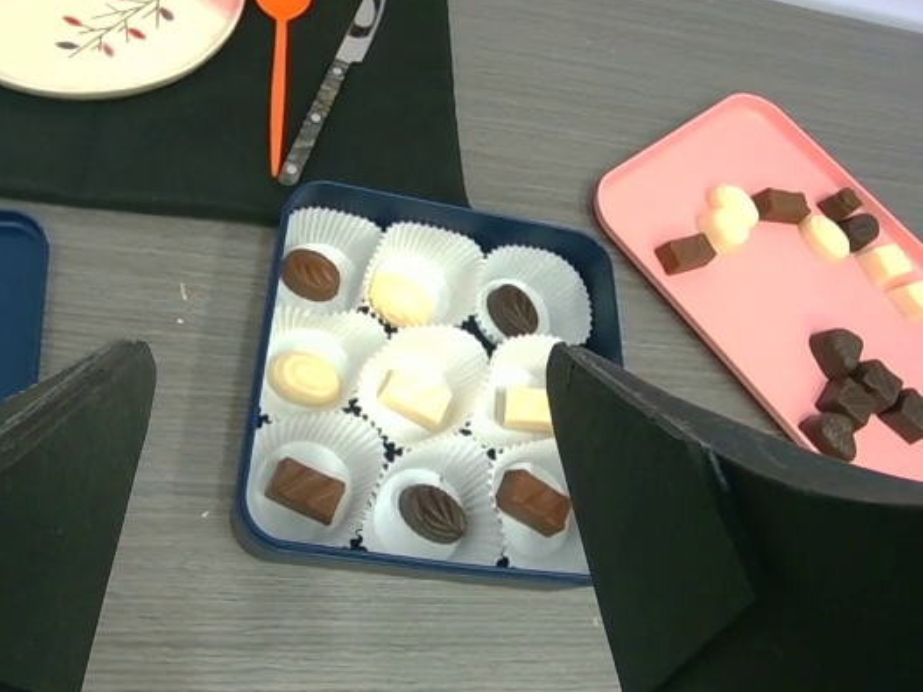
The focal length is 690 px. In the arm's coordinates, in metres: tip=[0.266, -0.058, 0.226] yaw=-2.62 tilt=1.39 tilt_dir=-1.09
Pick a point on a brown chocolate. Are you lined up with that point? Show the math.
Brown chocolate: pixel (524, 498)
Where the gripper would land if lowered vertically: (263, 519)
Error right in the image ≈ 0.131 m
Error up in the image ≈ 0.013 m
Image right, in the arm's axes = (cos(yaw), sin(yaw)) = (cos(-2.62), sin(-2.62)) = (-0.867, -0.498)
Image up, in the arm's axes = (-sin(yaw), cos(yaw)) = (0.498, -0.867)
Move = error right × image right + error up × image up = 0.131 × (-0.867, -0.498) + 0.013 × (0.498, -0.867) = (-0.107, -0.077) m
New position = tip + move = (0.266, -0.058) + (-0.107, -0.077) = (0.159, -0.135) m
Distance to move = √((-0.107)² + (-0.077)²) = 0.132 m
Lined up (within 0.02 m)? 0.132 ≥ 0.02, so no
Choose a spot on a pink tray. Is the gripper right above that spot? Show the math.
Pink tray: pixel (757, 302)
Where the gripper would land if lowered vertically: (263, 519)
Error right in the image ≈ 0.321 m
Error up in the image ≈ 0.149 m
Image right, in the arm's axes = (cos(yaw), sin(yaw)) = (cos(-2.62), sin(-2.62)) = (-0.867, -0.498)
Image up, in the arm's axes = (-sin(yaw), cos(yaw)) = (0.498, -0.867)
Move = error right × image right + error up × image up = 0.321 × (-0.867, -0.498) + 0.149 × (0.498, -0.867) = (-0.204, -0.289) m
New position = tip + move = (0.266, -0.058) + (-0.204, -0.289) = (0.062, -0.347) m
Distance to move = √((-0.204)² + (-0.289)²) = 0.354 m
Lined up (within 0.02 m)? 0.354 ≥ 0.02, so no
